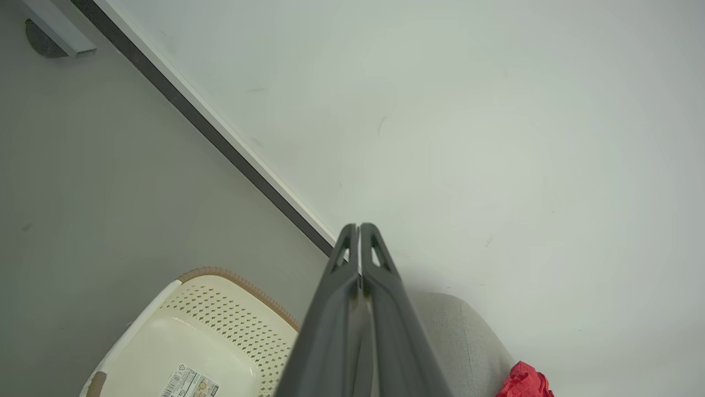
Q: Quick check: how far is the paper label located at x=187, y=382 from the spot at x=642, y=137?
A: About 945 millimeters
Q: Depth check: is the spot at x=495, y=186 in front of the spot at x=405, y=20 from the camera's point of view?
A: Nope
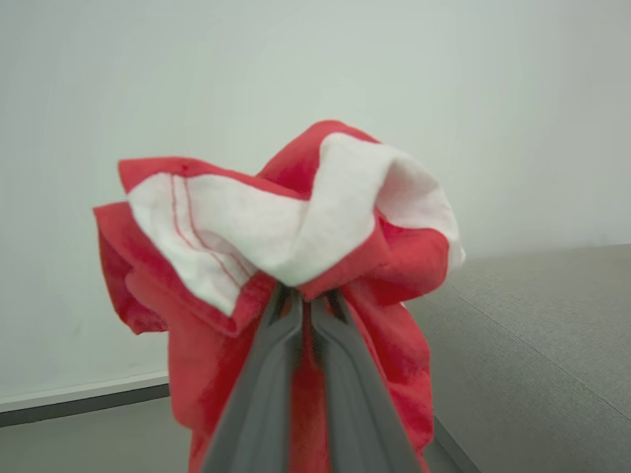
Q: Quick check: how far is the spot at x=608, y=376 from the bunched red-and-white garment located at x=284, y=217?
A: About 537 millimeters
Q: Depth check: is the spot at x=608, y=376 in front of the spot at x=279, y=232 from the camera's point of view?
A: Nope
